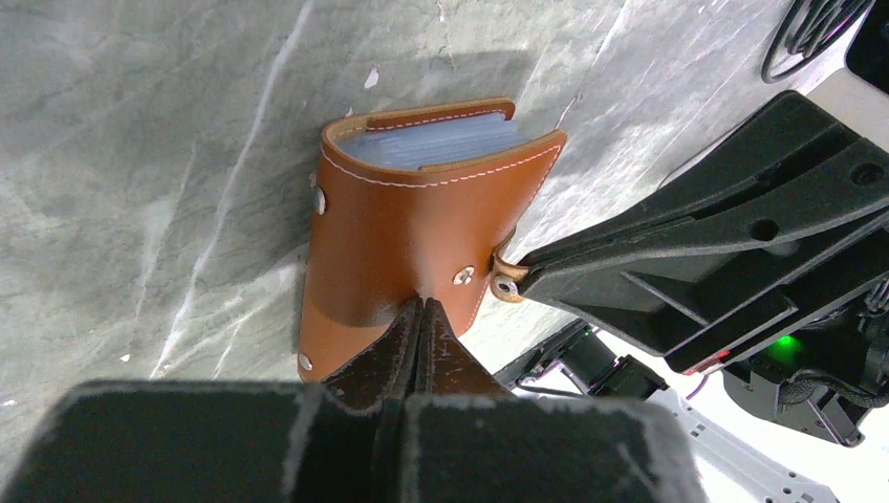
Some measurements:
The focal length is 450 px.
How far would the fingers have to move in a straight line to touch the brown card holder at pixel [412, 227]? ~1.7 inches
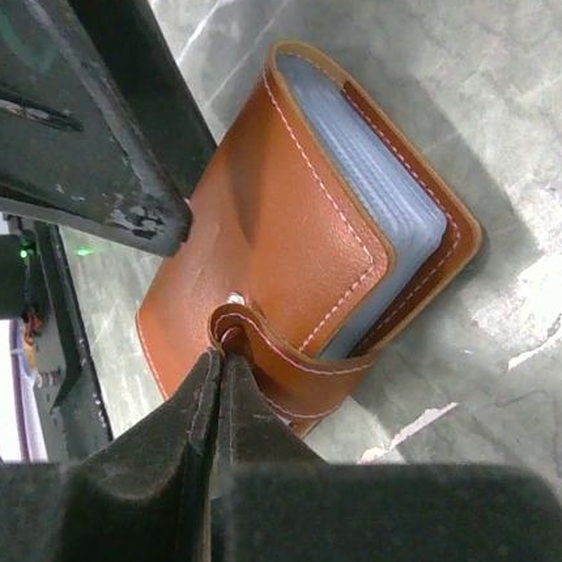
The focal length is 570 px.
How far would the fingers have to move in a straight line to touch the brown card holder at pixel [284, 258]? ~1.3 inches
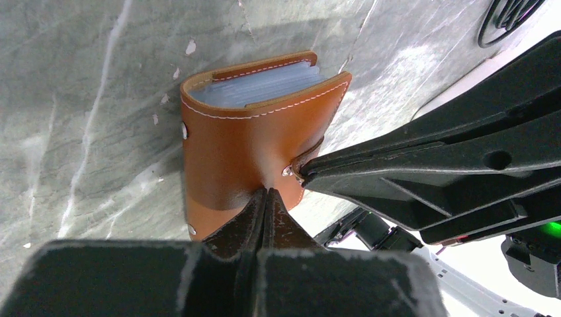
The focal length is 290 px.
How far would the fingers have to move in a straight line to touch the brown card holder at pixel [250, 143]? ~1.9 inches
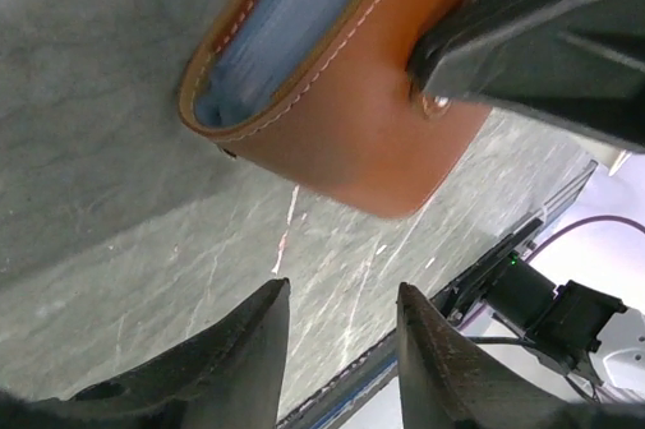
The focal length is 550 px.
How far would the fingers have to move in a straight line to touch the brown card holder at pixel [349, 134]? ~1.7 inches
